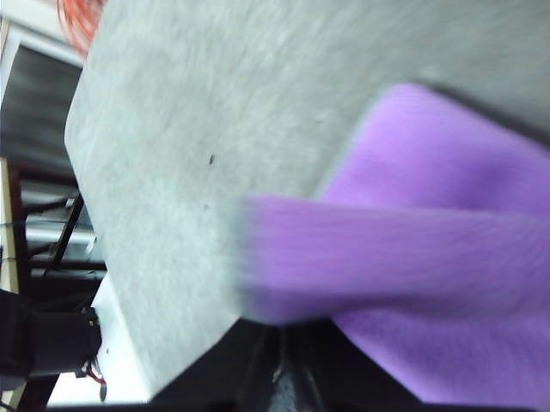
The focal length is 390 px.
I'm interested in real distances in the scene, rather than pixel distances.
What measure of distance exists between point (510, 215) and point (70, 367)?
0.44m

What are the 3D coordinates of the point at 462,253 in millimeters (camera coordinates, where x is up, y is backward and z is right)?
(-14, -115, 53)

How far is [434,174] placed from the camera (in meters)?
0.15

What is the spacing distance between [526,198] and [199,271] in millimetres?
223

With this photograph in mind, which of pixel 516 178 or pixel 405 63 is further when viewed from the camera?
pixel 405 63

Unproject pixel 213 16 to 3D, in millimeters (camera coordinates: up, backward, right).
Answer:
(167, -346, -61)

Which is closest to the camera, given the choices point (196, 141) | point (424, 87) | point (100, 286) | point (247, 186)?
point (424, 87)

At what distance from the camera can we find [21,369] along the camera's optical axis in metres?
0.37

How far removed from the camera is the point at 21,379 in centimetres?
37.7

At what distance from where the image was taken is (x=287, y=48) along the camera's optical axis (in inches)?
10.30

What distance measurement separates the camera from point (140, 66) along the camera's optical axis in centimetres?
45.7

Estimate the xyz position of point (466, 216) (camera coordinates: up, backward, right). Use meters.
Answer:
(-0.004, -0.122, 0.057)

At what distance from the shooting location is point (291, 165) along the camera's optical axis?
0.24m

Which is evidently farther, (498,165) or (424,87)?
(424,87)

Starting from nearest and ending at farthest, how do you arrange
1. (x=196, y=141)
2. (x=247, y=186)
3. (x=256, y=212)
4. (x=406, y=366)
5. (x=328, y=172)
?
(x=256, y=212), (x=406, y=366), (x=328, y=172), (x=247, y=186), (x=196, y=141)

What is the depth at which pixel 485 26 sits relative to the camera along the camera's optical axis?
0.542ft

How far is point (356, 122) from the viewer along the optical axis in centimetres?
20.7

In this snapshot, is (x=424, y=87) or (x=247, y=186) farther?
(x=247, y=186)

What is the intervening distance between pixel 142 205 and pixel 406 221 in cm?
32.5

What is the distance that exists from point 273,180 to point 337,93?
0.216ft

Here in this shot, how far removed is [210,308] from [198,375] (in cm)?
20.8

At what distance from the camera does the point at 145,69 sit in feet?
1.45
